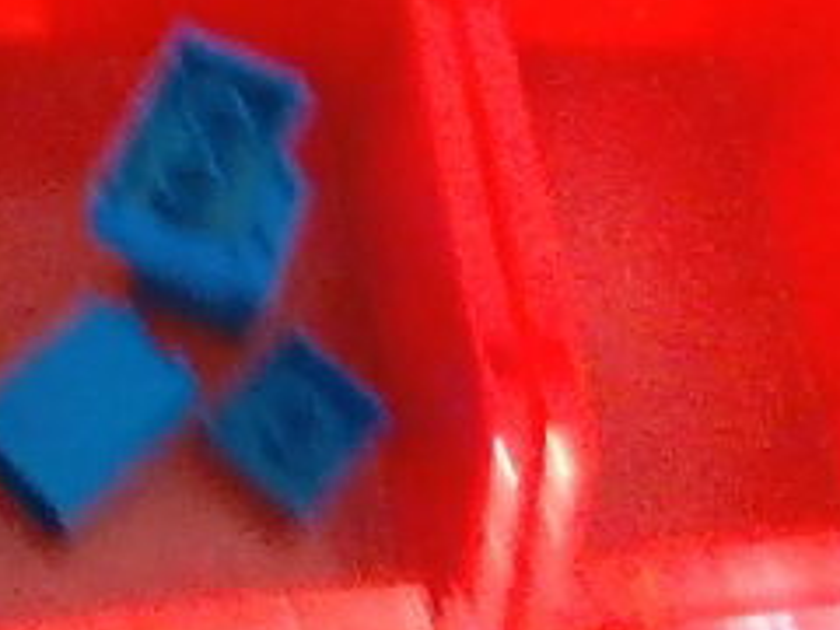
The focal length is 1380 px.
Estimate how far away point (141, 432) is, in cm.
29.2
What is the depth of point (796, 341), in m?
0.371
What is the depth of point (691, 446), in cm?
35.2
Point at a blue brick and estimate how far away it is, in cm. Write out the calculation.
Pixel: (204, 194)
Edge pixels: (161, 306), (255, 57)
Span in the image = sqrt((255 - 161)**2 + (306 - 57)**2) = 266 px
Physical span ~ 6.1 cm
Distance from the camera = focal length * physical span / span in the image = 1380 * 6.1 / 266 = 31.6 cm
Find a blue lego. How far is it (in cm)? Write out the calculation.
Pixel: (92, 397)
Edge pixels: (1, 482), (152, 342)
Span in the image = sqrt((152 - 1)**2 + (482 - 342)**2) = 206 px
Physical span ~ 4.3 cm
Distance from the camera = focal length * physical span / span in the image = 1380 * 4.3 / 206 = 28.8 cm
